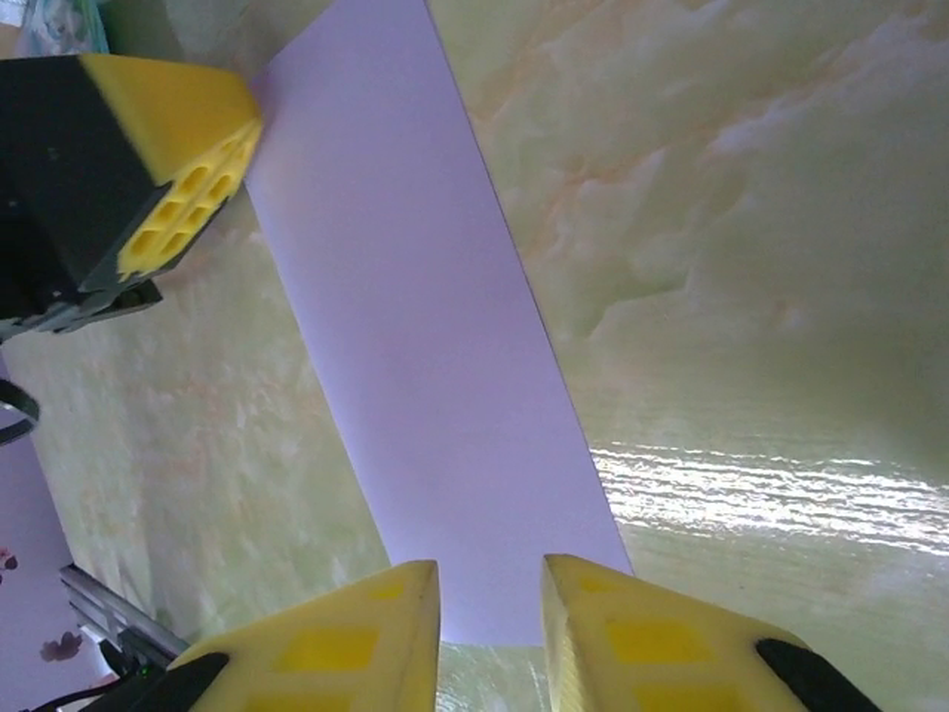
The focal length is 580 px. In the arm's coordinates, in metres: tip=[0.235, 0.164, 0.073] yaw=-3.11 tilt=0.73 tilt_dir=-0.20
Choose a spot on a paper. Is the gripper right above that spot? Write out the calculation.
Paper: pixel (415, 341)
Where the gripper would land: (657, 451)
Error right in the image ≈ -0.080 m
Error up in the image ≈ 0.016 m
Image right, in the arm's axes = (cos(yaw), sin(yaw)) = (cos(-3.11), sin(-3.11)) = (-1.000, -0.032)
Image up, in the arm's axes = (-sin(yaw), cos(yaw)) = (0.032, -1.000)
Move = error right × image right + error up × image up = -0.080 × (-1.000, -0.032) + 0.016 × (0.032, -1.000) = (0.081, -0.013) m
New position = tip + move = (0.235, 0.164) + (0.081, -0.013) = (0.316, 0.151) m
Distance to move = √(0.081² + (-0.013)²) = 0.082 m
Lined up (within 0.02 m)? 0.082 ≥ 0.02, so no
